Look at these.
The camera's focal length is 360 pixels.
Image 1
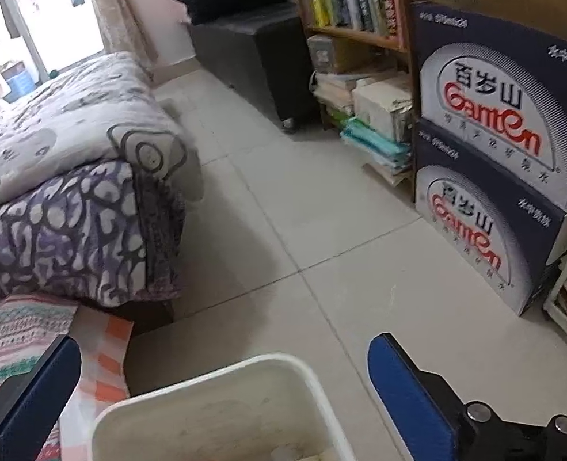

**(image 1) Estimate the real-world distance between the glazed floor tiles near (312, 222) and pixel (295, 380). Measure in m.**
My estimate is 0.559 meters.

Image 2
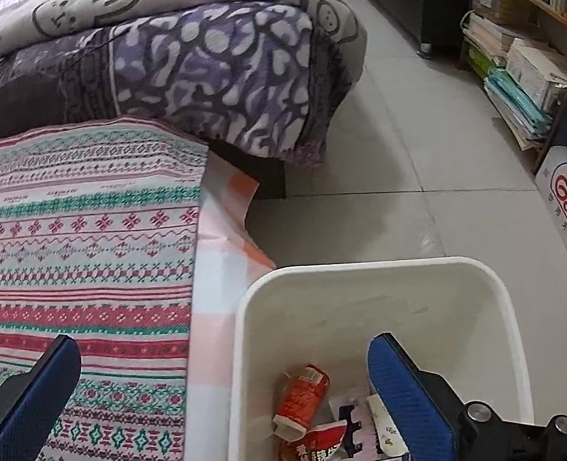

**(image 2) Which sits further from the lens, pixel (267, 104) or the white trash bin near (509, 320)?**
Farther: pixel (267, 104)

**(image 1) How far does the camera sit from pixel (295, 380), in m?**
0.307 meters or so.

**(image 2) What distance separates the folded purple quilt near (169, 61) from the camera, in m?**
It's 0.405 meters away.

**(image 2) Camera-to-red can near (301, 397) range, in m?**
About 0.395 meters.

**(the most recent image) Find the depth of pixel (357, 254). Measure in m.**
Estimated at 0.591 meters.

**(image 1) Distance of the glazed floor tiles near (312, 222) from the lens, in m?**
Around 0.840 meters.

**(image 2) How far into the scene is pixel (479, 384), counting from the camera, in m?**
It's about 0.267 meters away.

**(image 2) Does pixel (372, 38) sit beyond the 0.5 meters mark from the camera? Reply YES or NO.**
YES.

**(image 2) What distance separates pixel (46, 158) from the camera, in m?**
I'd say 0.375 meters.

